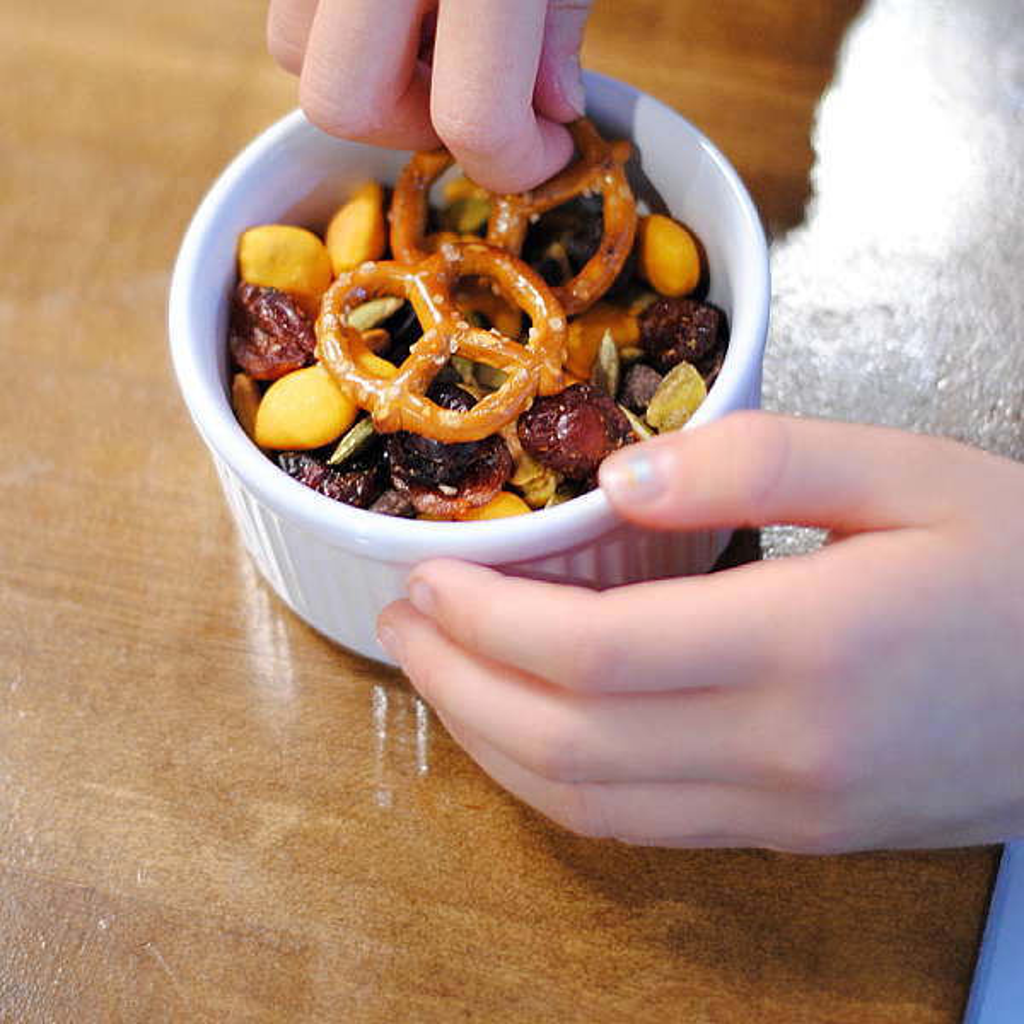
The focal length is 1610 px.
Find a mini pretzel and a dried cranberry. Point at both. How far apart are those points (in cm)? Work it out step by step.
Mini pretzel: at (444, 342), depth ≈ 24.6 cm
Dried cranberry: at (448, 463), depth ≈ 24.0 cm
Gap across the image ≈ 1.9 cm
Depth gap = 24.6 − 24.0 = 0.6 cm
Distance = √(gap across the image² + depth gap²) = √(1.9² + 0.6²) = 2.0 cm
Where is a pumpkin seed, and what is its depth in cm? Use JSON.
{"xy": [676, 398], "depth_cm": 25.0}
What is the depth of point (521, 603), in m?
0.217
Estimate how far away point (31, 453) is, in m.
0.288
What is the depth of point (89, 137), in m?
0.332
